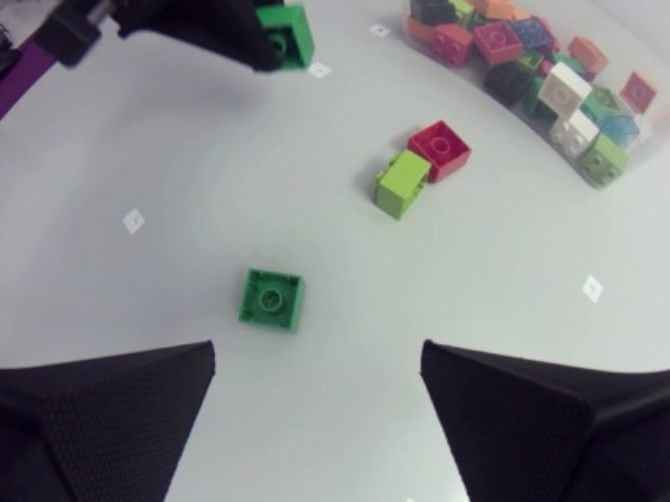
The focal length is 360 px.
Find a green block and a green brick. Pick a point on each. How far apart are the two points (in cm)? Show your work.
Green block: pixel (275, 289), depth ~ 19.9 cm
Green brick: pixel (397, 180), depth ~ 20.7 cm
Offset in the image plane ~ 9.5 cm
Depth offset = 20.7 - 19.9 = 0.8 cm
Straight-line distance = sqrt(offset in the image plane**2 + depth offset**2) = sqrt(9.5**2 + 0.8**2) = 9.5 cm
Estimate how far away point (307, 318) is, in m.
0.22
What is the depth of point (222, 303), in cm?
22.5
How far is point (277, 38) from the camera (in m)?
0.15
